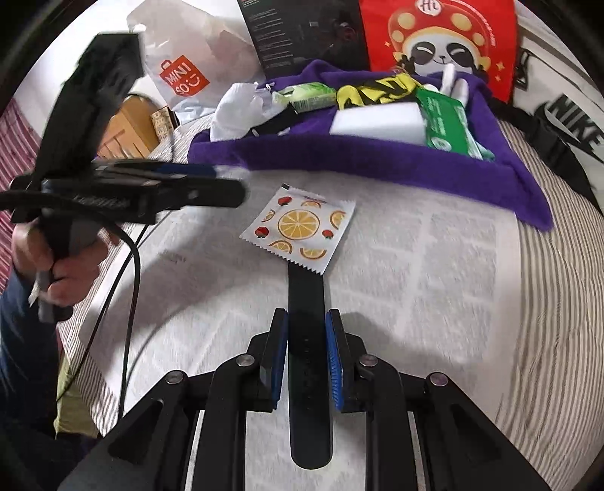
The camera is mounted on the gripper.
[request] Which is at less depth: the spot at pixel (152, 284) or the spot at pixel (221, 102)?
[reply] the spot at pixel (152, 284)
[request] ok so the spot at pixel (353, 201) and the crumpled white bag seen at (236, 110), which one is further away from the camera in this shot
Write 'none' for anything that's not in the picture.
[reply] the crumpled white bag seen at (236, 110)
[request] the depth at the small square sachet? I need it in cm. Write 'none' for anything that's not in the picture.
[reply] approximately 16.5 cm
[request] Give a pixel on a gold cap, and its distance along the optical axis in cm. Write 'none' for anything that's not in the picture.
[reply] none
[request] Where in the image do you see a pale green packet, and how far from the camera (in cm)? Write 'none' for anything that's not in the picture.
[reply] (307, 94), 24.0 cm
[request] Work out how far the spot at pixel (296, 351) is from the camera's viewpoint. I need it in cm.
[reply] approximately 11.6 cm
